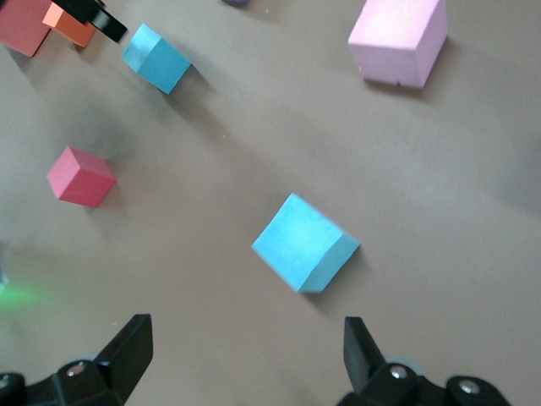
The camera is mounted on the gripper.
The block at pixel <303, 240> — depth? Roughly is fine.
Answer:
approximately 27 cm
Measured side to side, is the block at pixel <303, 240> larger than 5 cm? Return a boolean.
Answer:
true
